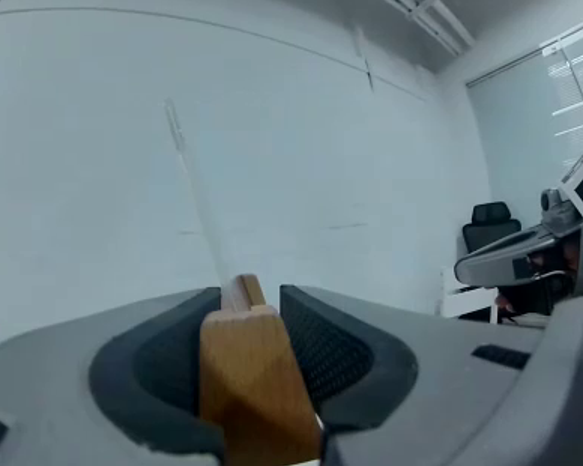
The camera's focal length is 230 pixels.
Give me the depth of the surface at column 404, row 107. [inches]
65.6 in.

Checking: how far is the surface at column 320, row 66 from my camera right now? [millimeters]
1194 mm.

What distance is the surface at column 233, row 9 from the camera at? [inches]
34.6 in.

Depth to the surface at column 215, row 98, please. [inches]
33.9 in.

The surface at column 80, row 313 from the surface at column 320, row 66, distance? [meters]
1.778 m.

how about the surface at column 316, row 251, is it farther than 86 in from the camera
No.

